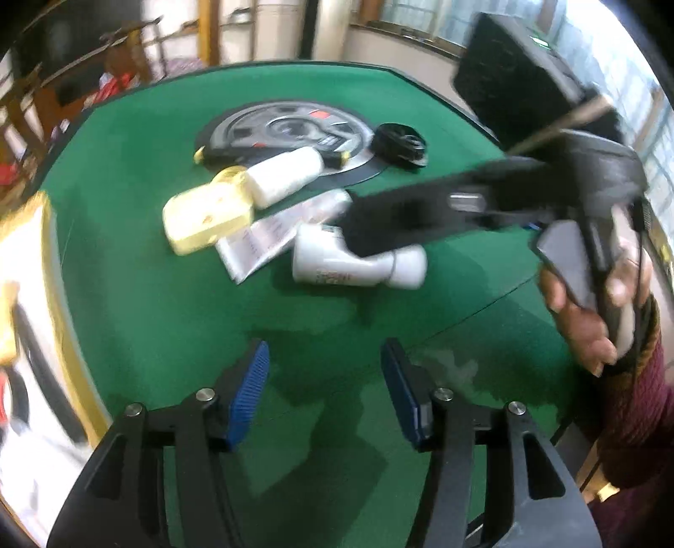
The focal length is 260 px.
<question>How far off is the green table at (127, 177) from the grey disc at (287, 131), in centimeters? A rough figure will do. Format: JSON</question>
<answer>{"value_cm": 19}</answer>
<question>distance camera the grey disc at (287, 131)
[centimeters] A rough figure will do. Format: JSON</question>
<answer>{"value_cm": 27}</answer>
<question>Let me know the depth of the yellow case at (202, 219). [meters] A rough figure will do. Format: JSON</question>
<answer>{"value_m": 0.17}</answer>
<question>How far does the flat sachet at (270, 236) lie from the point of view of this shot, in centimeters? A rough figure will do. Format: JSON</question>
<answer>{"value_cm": 18}</answer>
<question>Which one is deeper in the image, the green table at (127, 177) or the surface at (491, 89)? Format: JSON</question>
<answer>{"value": "green table at (127, 177)"}</answer>
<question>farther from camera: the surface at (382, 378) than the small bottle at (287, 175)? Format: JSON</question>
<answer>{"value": false}</answer>
